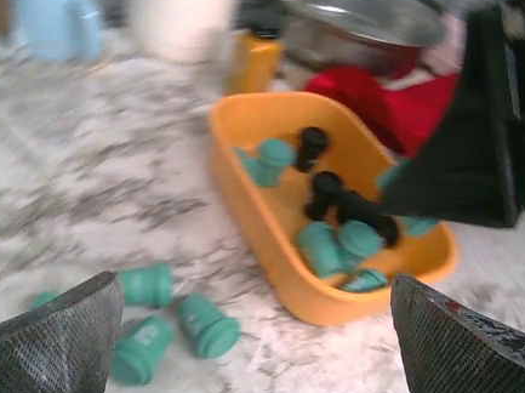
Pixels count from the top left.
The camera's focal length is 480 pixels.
[request] Which side should I shove the loose capsules at (165, 322) from, right or left, so it slides out of the frame across the more distant side edge? Answer in JSON.
[reply] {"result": "left"}
[request] From the camera's own point of view, is the loose capsules at (165, 322) toward its right or left? Answer in JSON.
[reply] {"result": "left"}
